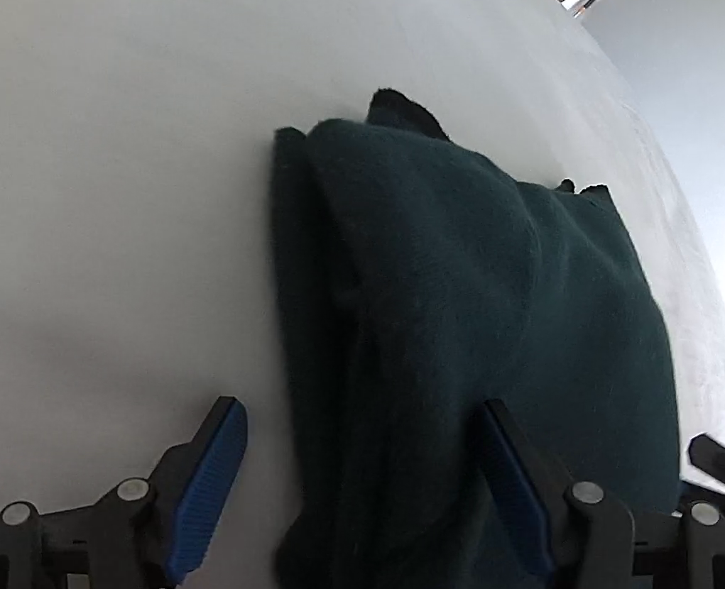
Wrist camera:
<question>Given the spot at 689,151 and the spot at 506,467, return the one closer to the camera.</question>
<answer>the spot at 506,467</answer>
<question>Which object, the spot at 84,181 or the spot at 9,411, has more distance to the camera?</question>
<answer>the spot at 84,181</answer>
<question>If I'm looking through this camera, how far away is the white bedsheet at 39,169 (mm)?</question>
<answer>approx. 102 millimetres</answer>
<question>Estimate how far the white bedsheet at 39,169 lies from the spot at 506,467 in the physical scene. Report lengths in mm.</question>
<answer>approx. 156 millimetres</answer>
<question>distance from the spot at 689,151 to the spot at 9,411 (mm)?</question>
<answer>approx. 2032 millimetres</answer>
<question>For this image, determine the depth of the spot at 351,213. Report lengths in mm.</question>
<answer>approx. 132 millimetres</answer>
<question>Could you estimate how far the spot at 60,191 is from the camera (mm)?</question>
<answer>approx. 105 millimetres</answer>
